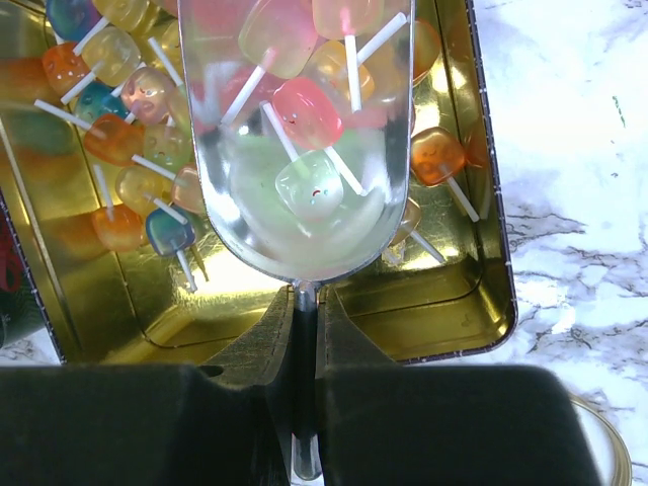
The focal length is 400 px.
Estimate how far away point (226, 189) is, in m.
0.12
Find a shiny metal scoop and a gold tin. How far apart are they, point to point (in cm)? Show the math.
Shiny metal scoop: pixel (285, 210), depth ≈ 12.2 cm
Gold tin: pixel (119, 308), depth ≈ 18.9 cm
Gap across the image ≈ 9.5 cm
Depth gap = 18.9 - 12.2 = 6.7 cm
Distance = √(gap across the image² + depth gap²) = √(9.5² + 6.7²) = 11.6 cm
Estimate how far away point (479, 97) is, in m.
0.12
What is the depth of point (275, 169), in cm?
11.8
